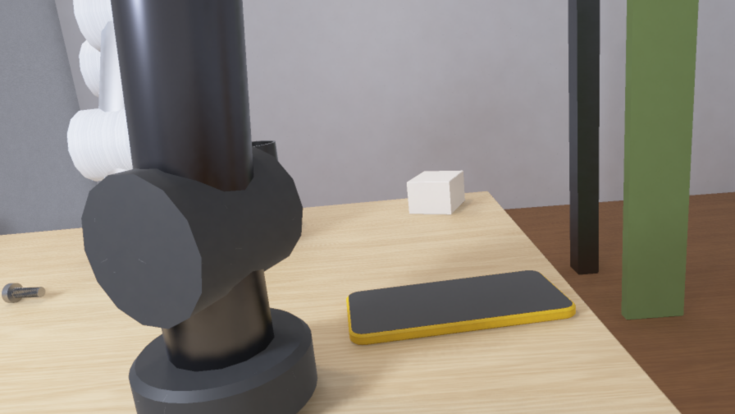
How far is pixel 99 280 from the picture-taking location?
265 millimetres

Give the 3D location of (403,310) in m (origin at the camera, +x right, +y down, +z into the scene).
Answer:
(0.026, 0.075, 0.379)

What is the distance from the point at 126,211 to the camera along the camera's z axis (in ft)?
0.797

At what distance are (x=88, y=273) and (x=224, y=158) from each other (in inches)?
15.90

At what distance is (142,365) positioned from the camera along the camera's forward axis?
0.933 ft

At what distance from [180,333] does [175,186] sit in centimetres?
8.2

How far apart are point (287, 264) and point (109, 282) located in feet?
0.881

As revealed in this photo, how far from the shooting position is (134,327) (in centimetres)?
41.7

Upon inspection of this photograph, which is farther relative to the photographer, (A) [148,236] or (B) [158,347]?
(B) [158,347]

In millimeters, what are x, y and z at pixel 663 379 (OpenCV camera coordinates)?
(926, 541, 1625)

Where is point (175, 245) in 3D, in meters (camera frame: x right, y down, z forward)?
(-0.087, 0.017, 0.235)

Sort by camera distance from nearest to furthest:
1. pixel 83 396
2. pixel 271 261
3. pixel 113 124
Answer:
pixel 271 261 → pixel 83 396 → pixel 113 124

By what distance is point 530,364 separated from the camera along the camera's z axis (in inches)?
12.17

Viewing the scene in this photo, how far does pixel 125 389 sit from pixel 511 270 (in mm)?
310

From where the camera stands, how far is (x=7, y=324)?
450mm

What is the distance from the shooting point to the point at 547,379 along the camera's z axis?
0.292 meters

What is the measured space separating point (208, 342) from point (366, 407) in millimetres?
92

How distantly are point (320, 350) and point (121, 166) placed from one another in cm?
40.5

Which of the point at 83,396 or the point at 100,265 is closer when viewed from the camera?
the point at 100,265

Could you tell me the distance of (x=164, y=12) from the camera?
0.225 m

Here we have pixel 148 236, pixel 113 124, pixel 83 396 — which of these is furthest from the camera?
pixel 113 124

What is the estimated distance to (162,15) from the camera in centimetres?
22.5
